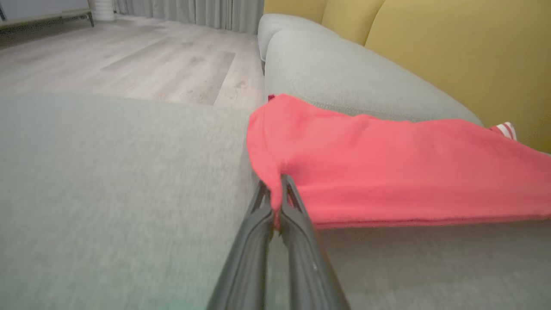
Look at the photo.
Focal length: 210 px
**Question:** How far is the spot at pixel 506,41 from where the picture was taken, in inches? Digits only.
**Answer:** 21

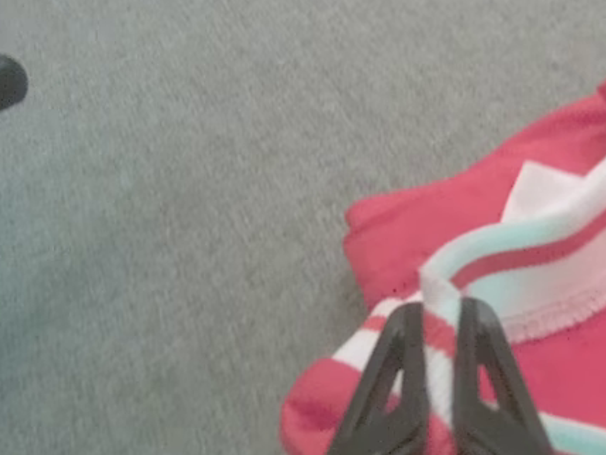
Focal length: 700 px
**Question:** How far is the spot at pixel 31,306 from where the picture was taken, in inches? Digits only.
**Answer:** 8

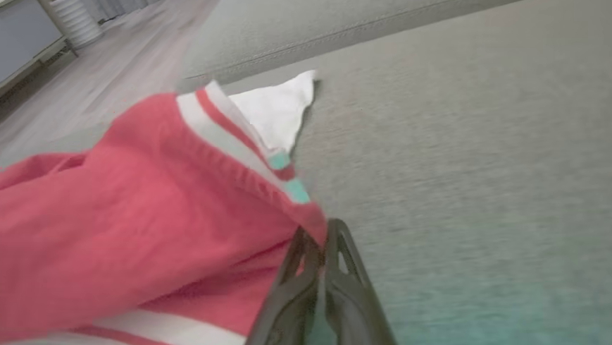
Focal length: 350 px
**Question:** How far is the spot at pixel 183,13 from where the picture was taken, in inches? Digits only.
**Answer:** 102

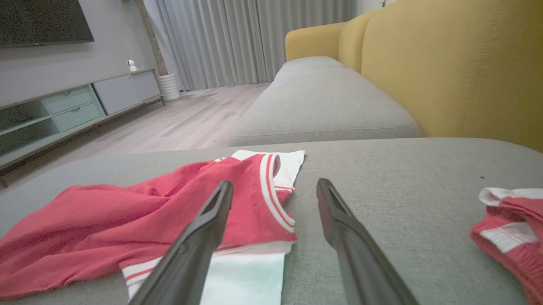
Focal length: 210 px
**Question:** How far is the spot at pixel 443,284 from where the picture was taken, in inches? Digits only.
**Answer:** 6

